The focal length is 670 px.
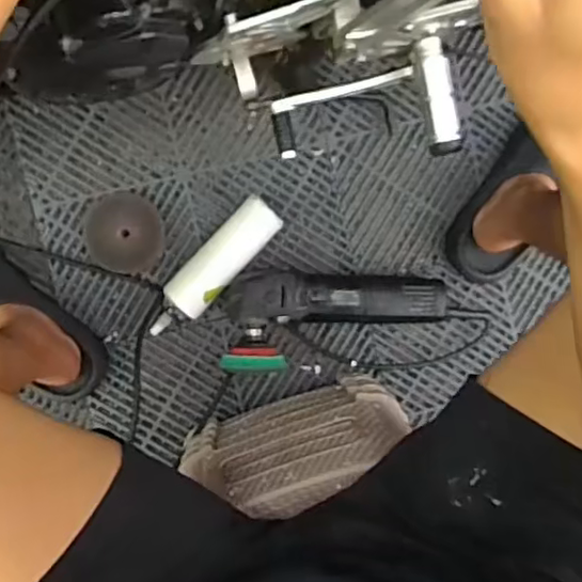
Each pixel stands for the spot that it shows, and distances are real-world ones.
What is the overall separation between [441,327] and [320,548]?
0.480 m

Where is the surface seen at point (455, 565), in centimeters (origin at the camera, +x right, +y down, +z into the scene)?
(11.6, 19.4, 47.4)

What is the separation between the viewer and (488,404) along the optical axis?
50.6cm

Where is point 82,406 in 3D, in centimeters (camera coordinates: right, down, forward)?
(-27.8, 15.4, 90.7)

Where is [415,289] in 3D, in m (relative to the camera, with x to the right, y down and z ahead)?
(0.163, -0.001, 0.866)

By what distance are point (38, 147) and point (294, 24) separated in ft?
1.578

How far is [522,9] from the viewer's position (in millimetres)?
224

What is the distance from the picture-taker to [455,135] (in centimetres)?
55.4

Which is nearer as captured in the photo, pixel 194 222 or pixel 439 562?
pixel 439 562

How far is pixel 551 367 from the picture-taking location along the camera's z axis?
46.1 cm

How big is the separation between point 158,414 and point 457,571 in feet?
1.752

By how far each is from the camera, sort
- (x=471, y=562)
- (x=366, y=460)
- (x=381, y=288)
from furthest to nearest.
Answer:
(x=381, y=288) > (x=366, y=460) > (x=471, y=562)

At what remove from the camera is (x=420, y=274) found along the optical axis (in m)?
0.916

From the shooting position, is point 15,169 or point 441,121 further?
point 15,169

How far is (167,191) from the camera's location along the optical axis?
0.890 meters

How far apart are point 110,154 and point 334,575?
636mm

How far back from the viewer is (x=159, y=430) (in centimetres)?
91.5

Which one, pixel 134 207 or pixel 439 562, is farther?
pixel 134 207

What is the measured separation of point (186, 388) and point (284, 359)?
14.3 cm

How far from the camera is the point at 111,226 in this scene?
862mm

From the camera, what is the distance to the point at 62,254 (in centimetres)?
88.5

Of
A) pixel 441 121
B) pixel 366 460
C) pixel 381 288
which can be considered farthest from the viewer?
pixel 381 288

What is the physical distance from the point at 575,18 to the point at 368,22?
1.016 feet
